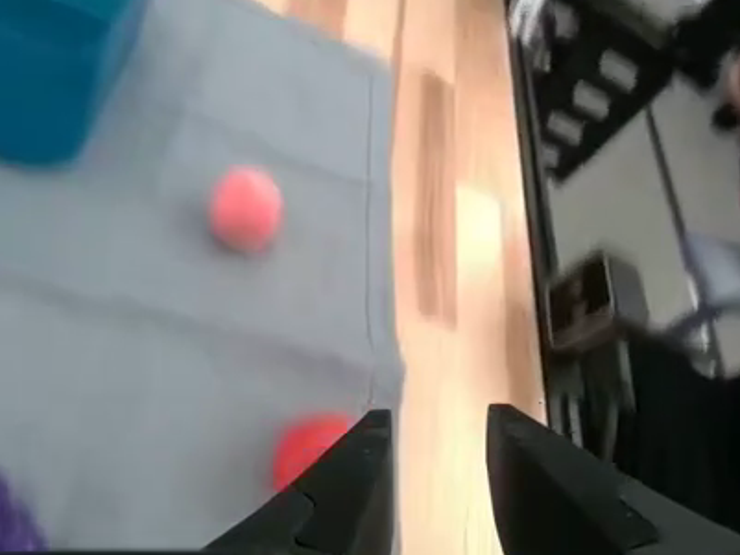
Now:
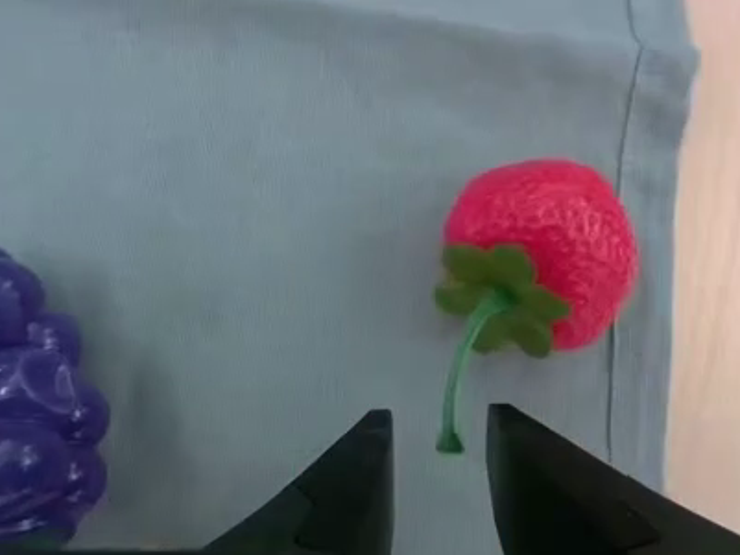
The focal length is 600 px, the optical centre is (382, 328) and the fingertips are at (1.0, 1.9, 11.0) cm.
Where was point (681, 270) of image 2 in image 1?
[403, 483]
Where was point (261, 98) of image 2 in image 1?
[142, 368]
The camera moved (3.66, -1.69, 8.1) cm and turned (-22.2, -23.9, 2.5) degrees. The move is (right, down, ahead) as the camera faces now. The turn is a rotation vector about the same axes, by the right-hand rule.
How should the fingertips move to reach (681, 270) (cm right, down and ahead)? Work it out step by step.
Same point in image 1: (403, 483)
Lens distortion: small, but the parallax is too slight for a reliable depth
Estimated depth ≈ 14.4 cm
Right of the camera = (x - centre x) · depth / focal length = (681 - 382) · 14.4 / 600 = 7.2 cm
Down from the camera = (y - centre y) · depth / focal length = (270 - 328) · 14.4 / 600 = -1.4 cm
From the fingertips = (right, down, depth) - fingertips = (7.2, -1.4, 14.4) - (1.0, 1.9, 11.0) = (6.2, -3.3, 3.4) cm
Would closing now pinch that exact spot? no
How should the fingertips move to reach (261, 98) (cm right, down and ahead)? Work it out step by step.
Same point in image 1: (142, 368)
Lens distortion: small
Corrected for the turn = (142, 368) rotated by (22.2, 23.9, -2.5) degrees = (399, 136)
Disparity in x = 399 - 261 = 138 px
Pixels from centre = 399 - 382 = 17 px
Depth = (focal length · move right - pixels from centre · move ahead) / disparity = (600 · 3.66 - 17 · 8.1) / 138 = (2196 - 137.7) / 138 = 2058.3 / 138 = 14.9 cm
Right of the camera = (x - centre x) · depth / focal length = (261 - 382) · 14.9 / 600 = -3.0 cm
Down from the camera = (y - centre y) · depth / focal length = (98 - 328) · 14.9 / 600 = -5.7 cm
From the fingertips = (right, down, depth) - fingertips = (-3.0, -5.7, 14.9) - (1.0, 1.9, 11.0) = (-4.0, -7.6, 3.9) cm
Would closing now pinch that exact spot? no
